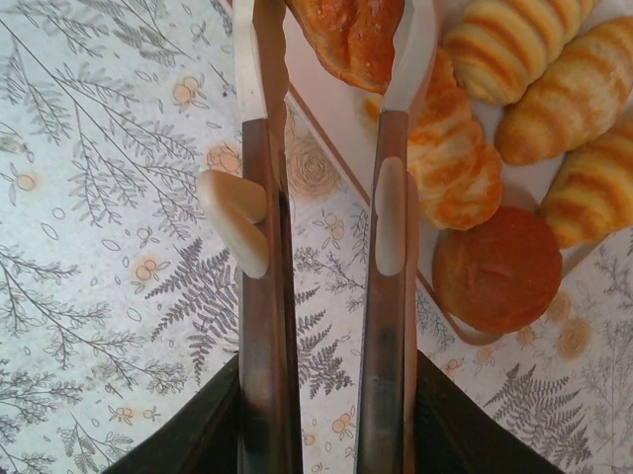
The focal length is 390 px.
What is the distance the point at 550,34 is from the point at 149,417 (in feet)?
1.144

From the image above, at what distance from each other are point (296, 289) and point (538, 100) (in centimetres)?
20.6

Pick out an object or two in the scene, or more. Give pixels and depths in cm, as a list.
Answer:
- reddish-brown triangle bread (346, 30): 12.1 cm
- dark round bun (495, 269): 24.9 cm
- smaller croissant (450, 158): 22.4 cm

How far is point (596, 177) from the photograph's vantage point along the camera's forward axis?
0.904ft

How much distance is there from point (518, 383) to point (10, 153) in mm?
403

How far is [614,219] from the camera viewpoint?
0.280 metres

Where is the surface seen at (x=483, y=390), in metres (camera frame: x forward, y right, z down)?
(0.325, 0.140, 0.128)

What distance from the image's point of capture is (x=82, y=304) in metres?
0.224

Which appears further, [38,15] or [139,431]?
[139,431]

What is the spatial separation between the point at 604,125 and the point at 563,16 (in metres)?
0.080

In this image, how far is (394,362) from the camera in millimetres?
76

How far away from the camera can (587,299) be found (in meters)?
0.342

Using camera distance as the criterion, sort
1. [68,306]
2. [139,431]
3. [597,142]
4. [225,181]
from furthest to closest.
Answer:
1. [597,142]
2. [139,431]
3. [68,306]
4. [225,181]

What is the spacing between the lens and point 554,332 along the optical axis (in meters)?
0.337

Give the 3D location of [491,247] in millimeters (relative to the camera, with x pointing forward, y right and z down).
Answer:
(248, 112, 4)

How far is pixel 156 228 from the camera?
0.752ft

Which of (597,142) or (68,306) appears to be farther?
(597,142)

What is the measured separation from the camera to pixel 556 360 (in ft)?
1.130
